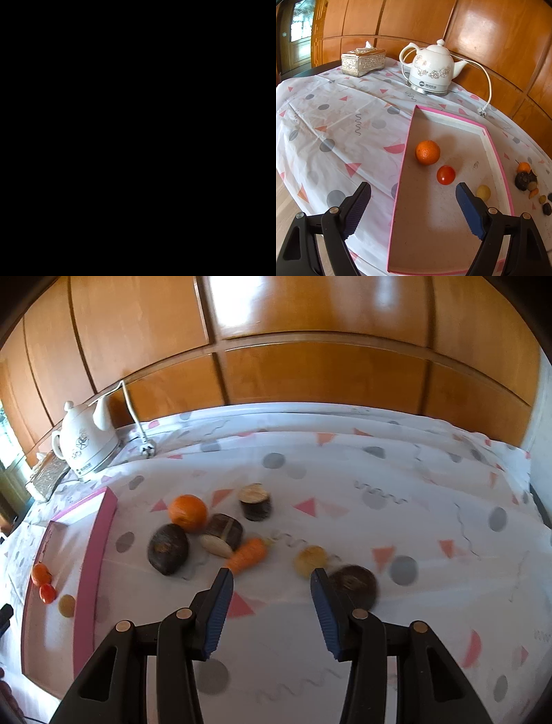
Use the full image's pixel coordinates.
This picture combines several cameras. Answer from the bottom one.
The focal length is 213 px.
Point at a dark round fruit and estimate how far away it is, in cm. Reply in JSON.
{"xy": [355, 584], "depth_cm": 14.4}
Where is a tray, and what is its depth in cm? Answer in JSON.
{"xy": [100, 538], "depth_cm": 20.4}
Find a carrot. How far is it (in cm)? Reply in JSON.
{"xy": [248, 554], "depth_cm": 17.7}
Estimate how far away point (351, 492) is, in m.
0.232
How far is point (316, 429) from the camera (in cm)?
30.9
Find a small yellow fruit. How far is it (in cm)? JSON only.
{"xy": [310, 559], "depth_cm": 16.5}
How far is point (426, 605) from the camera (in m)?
0.136
